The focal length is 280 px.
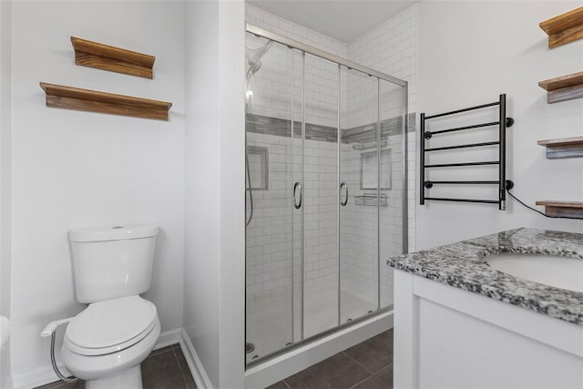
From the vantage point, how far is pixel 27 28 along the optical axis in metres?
1.56

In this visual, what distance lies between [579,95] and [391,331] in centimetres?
188

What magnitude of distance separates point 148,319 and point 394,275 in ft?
4.01

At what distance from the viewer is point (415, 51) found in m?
2.29

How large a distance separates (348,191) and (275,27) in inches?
65.8

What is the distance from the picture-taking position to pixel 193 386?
1.58 meters

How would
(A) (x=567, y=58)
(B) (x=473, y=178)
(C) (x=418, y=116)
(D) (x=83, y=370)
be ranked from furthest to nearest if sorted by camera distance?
(C) (x=418, y=116) > (B) (x=473, y=178) > (A) (x=567, y=58) > (D) (x=83, y=370)

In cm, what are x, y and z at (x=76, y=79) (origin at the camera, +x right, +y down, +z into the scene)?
(-130, -70, 168)

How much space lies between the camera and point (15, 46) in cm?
153

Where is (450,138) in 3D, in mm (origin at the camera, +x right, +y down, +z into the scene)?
(1183, -413, 2068)

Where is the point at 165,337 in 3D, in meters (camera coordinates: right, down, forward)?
(-0.89, 1.01, 1.97)

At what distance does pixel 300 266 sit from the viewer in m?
1.91

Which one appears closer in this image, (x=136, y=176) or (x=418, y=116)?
(x=136, y=176)

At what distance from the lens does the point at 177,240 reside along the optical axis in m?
2.02

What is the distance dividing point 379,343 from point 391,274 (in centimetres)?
54

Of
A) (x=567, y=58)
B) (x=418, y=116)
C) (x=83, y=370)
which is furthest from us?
(x=418, y=116)

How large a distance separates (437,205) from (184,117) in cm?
202

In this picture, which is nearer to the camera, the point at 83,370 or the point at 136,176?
the point at 83,370

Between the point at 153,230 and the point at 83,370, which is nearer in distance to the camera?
the point at 83,370

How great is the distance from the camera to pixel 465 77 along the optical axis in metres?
1.96

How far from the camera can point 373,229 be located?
2.27 metres

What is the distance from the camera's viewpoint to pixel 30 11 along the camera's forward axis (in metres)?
1.57

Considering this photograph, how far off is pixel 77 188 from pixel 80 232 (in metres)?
0.29
